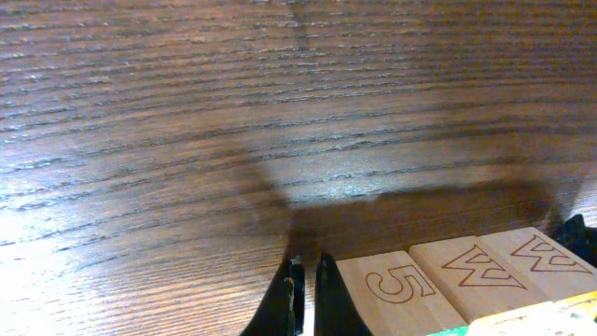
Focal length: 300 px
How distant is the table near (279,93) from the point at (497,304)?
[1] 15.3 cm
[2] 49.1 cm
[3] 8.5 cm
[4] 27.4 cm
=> [3]
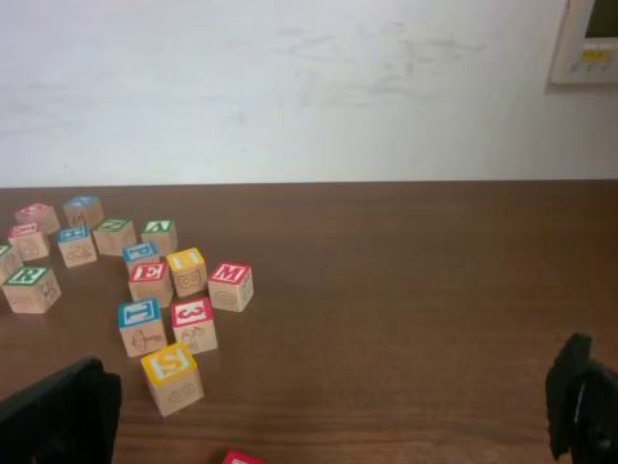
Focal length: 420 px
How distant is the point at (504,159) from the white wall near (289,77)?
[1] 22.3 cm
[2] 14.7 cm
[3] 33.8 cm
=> [3]
